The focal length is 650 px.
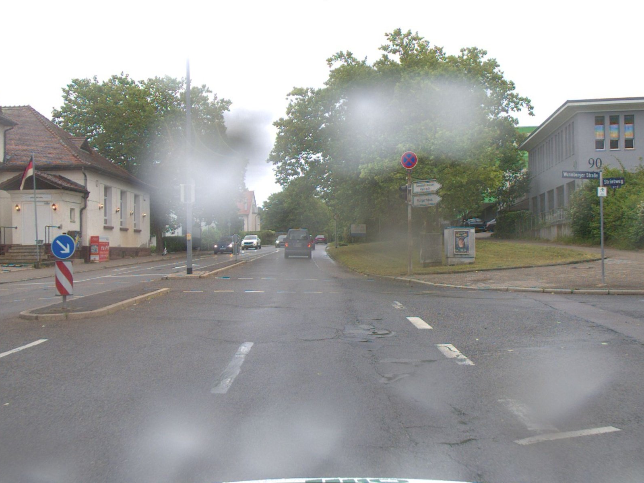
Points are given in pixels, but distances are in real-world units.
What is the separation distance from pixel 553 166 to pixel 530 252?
22.2 m

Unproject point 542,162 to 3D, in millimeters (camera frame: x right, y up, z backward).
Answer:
(17548, 5968, -51749)

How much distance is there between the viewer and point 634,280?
59.9ft

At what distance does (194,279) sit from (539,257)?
1397 cm

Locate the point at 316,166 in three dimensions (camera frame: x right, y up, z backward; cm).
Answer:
(-38, 508, -4603)

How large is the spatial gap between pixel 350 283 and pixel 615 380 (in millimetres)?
13927

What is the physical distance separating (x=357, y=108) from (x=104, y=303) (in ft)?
98.5

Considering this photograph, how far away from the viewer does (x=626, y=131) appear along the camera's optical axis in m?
40.4

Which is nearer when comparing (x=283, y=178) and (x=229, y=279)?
(x=229, y=279)

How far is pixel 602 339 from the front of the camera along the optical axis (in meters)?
9.52

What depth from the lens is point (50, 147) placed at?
39813 millimetres

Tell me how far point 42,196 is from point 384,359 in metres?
31.4

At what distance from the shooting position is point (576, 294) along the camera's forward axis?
639 inches

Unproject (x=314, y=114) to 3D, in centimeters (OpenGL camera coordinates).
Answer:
(-46, 783, -4212)

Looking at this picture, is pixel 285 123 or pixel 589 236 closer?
pixel 589 236

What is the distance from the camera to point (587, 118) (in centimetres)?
4058

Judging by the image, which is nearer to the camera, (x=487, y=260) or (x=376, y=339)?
(x=376, y=339)

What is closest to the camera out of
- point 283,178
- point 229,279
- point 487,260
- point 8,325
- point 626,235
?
point 8,325

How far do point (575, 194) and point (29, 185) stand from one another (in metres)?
29.8

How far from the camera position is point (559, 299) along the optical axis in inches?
608

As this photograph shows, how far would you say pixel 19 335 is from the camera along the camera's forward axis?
964 centimetres

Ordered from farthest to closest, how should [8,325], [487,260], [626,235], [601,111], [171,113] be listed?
[171,113] → [601,111] → [626,235] → [487,260] → [8,325]

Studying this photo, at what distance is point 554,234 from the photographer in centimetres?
4114
